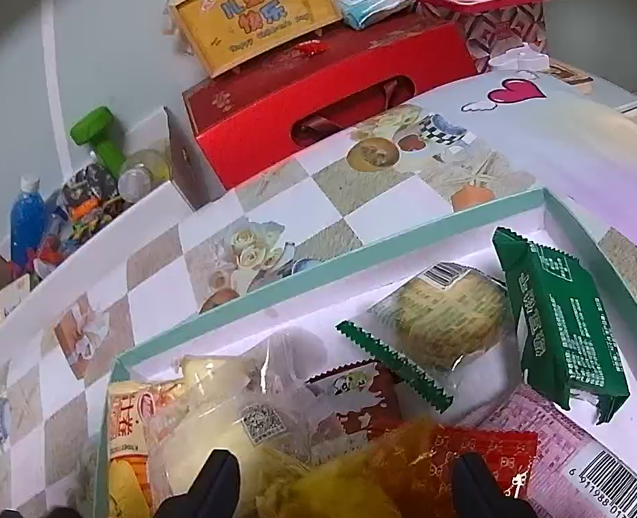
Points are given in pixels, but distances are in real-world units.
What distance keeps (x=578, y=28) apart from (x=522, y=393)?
1.025 m

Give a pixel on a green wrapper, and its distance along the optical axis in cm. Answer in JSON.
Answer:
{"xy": [560, 323], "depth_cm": 13.8}

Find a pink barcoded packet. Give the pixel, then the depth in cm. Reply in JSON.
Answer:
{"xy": [594, 467], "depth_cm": 10.4}

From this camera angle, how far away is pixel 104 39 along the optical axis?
52.3 cm

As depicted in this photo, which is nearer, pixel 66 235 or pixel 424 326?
pixel 424 326

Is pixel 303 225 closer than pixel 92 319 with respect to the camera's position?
Yes

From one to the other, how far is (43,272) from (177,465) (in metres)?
0.516

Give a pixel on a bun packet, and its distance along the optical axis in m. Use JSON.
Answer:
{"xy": [444, 310], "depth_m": 0.182}

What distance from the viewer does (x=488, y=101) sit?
33.9 centimetres

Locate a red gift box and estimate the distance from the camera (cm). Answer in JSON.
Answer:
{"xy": [335, 91], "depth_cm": 44.3}

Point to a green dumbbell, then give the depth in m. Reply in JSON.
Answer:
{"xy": [96, 129], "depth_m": 0.545}

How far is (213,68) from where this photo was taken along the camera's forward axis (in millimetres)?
527

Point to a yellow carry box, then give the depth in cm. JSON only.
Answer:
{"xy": [260, 9], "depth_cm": 49.8}

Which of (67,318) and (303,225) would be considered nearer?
(303,225)

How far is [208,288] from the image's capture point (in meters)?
0.309

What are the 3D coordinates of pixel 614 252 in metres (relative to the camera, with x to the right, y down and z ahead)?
(0.154, -0.012, 0.182)

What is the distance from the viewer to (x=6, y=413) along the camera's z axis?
0.318 meters

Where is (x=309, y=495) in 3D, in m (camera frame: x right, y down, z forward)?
(-0.003, 0.068, 0.108)

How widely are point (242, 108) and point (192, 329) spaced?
276 millimetres

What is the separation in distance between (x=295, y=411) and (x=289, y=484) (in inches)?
2.09

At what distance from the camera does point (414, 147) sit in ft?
1.057

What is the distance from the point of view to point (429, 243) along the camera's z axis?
0.739ft

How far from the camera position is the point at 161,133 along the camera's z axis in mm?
634
